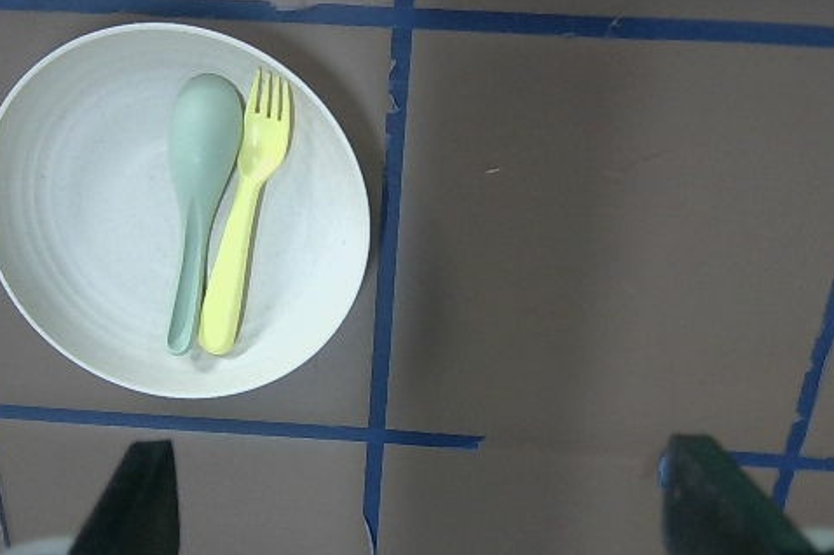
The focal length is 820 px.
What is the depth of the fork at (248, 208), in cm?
44.2
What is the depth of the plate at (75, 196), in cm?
43.2
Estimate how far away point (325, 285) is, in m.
0.431
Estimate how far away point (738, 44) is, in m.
0.385
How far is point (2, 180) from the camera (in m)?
0.410
